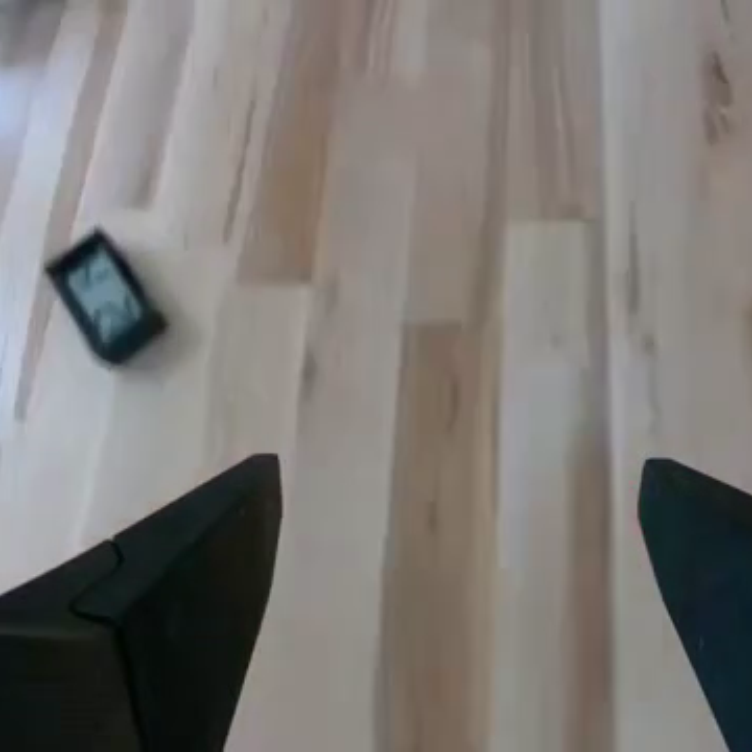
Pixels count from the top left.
Prompt: how far to the grey digit display @ 109,303 from the fingertips
Reply in plain English.
Response: About 260 millimetres straight-line.

